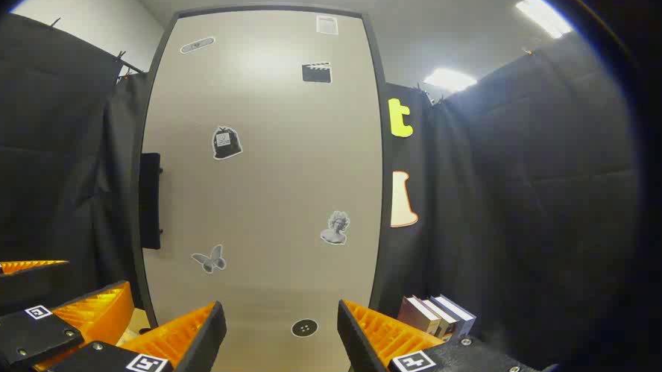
Not the pixel distance, the real one: how far is the tall pale-grey cabinet door at x=264, y=193 from the surface at x=282, y=197? roughly 0.027 metres
Not the pixel distance, the real one: how far is the surface at x=300, y=178 from the surface at x=342, y=130? roughly 0.104 metres
From the surface at x=455, y=288, how far is the surface at x=214, y=98? roughly 1.146 metres
How much distance lies between the surface at x=142, y=326 and the surface at x=170, y=98, point to point? roughly 0.720 metres
Tell me the distance between the camera and the tall pale-grey cabinet door at x=264, y=193. roughly 0.318 metres
